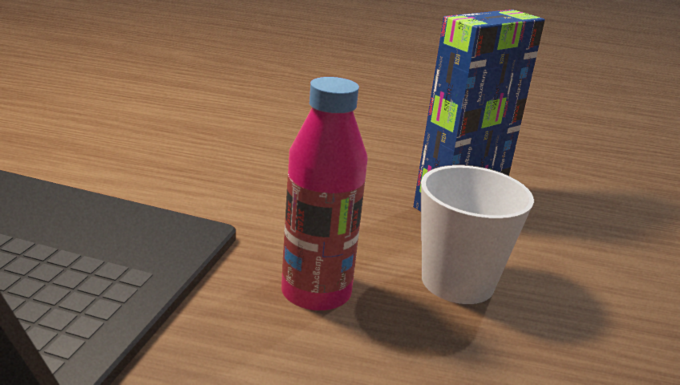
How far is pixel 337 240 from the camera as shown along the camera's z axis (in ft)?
1.429

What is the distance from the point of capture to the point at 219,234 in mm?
513

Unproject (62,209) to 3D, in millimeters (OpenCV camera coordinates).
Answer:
(-219, 14, 525)

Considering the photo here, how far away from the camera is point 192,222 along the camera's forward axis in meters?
0.525

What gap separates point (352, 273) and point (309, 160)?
0.097 meters

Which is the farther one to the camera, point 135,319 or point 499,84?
point 499,84

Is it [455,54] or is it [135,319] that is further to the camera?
[455,54]

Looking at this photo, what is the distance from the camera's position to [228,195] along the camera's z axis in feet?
1.952

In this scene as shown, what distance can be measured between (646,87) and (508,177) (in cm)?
65.2

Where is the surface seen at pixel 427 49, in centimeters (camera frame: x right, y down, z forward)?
(14.6, -23.9, 110.4)

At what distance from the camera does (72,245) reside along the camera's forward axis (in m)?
0.481

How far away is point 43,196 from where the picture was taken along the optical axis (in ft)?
1.775

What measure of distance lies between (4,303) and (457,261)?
288 mm

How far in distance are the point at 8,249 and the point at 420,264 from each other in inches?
11.94

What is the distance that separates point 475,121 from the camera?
1.806ft

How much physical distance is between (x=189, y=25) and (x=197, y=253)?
713 mm

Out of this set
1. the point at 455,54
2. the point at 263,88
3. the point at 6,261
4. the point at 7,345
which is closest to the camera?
the point at 7,345

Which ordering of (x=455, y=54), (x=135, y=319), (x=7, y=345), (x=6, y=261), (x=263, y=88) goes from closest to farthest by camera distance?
(x=7, y=345) → (x=135, y=319) → (x=6, y=261) → (x=455, y=54) → (x=263, y=88)

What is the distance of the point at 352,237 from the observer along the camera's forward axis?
17.48 inches

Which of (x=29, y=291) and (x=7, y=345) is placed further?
(x=29, y=291)

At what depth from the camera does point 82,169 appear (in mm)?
614

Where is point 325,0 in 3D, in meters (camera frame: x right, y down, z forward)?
(-0.031, -0.399, 1.379)

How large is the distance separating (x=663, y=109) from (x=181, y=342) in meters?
0.783
